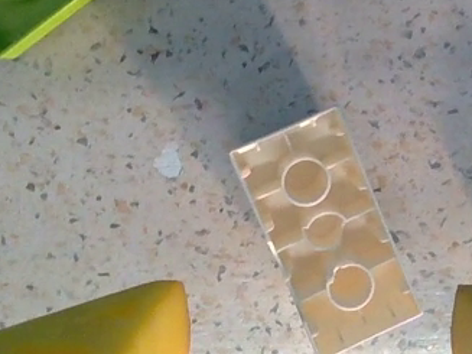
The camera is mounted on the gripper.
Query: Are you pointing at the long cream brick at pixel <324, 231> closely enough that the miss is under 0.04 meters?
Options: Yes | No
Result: Yes
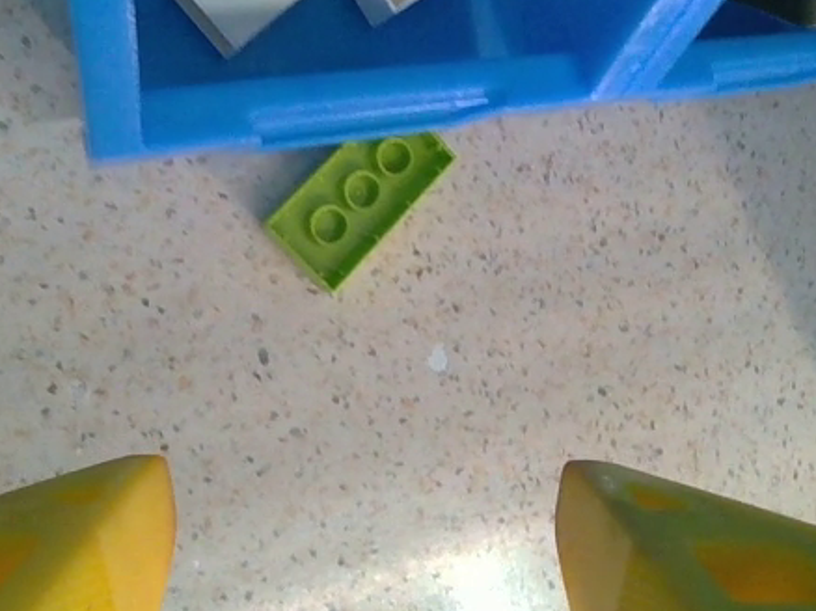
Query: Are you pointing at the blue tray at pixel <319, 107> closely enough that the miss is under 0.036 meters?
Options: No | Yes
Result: Yes
